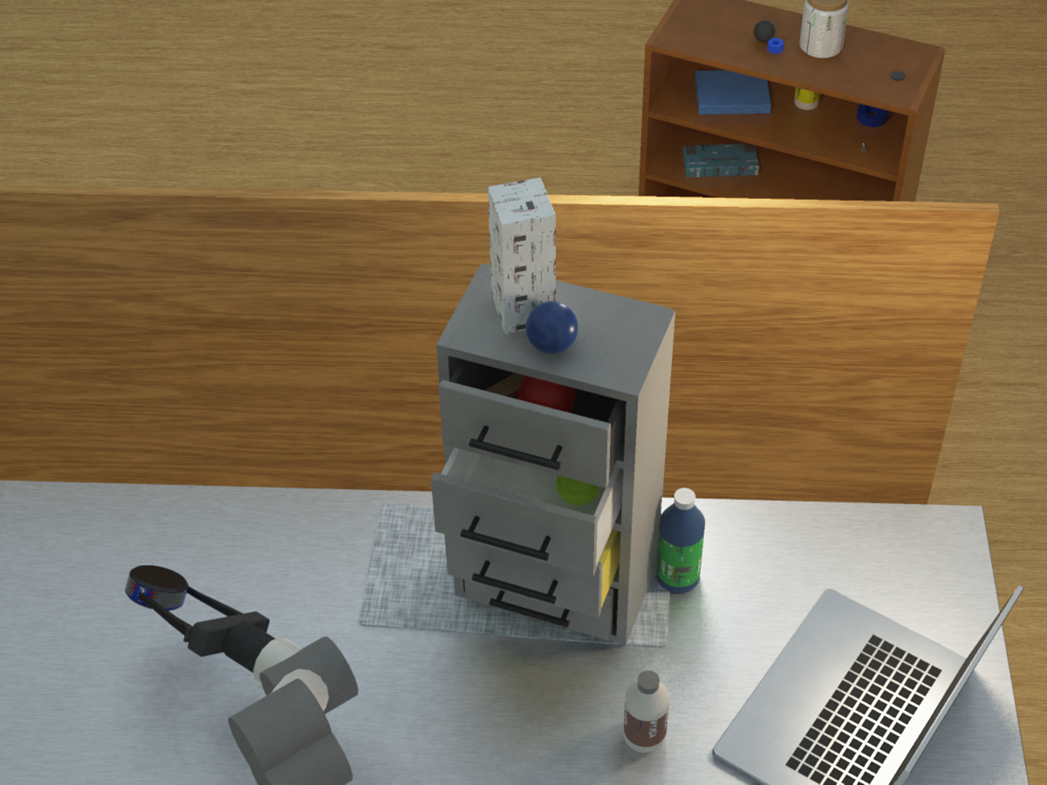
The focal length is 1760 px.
**So how far away from us is the can @ <157, 586> in this picture? A rough figure will do. Say it as you would aloud.**
Eight feet.

**Given point <386, 102> and the bottle @ <646, 713>, return the one closer to the camera.**
The bottle @ <646, 713>.

**distance camera point <810, 665>
A rough figure will do. Say it as you would aloud.**
Eight feet.

